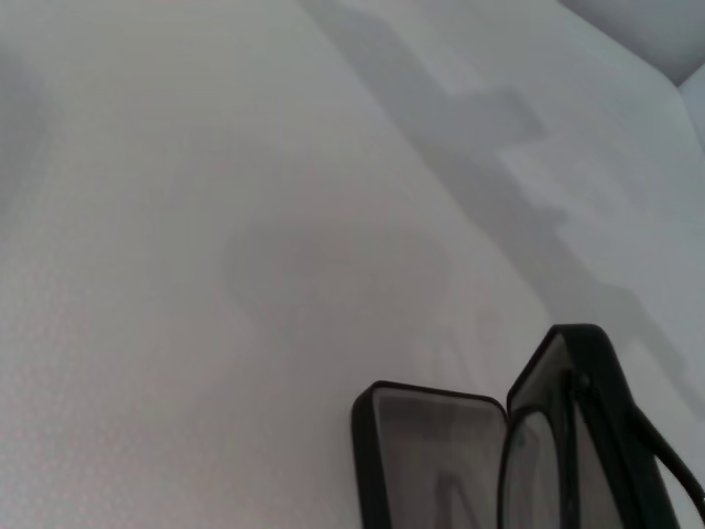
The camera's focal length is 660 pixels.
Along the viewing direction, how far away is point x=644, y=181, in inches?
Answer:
Around 21.3 inches.
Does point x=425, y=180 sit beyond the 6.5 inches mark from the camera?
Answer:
yes
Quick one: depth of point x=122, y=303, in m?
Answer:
0.236 metres or so.
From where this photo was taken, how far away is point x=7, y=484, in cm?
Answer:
Approximately 18.7 centimetres.
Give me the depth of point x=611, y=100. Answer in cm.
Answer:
I'd say 59.8 centimetres.
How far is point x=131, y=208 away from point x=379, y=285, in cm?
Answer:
That's roughly 11.3 centimetres.
